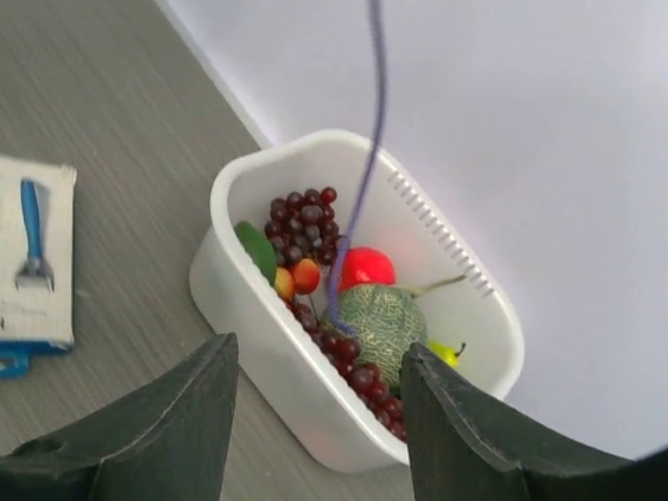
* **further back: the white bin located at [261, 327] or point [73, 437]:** the white bin located at [261, 327]
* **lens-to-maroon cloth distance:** not visible
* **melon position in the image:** [381, 324]
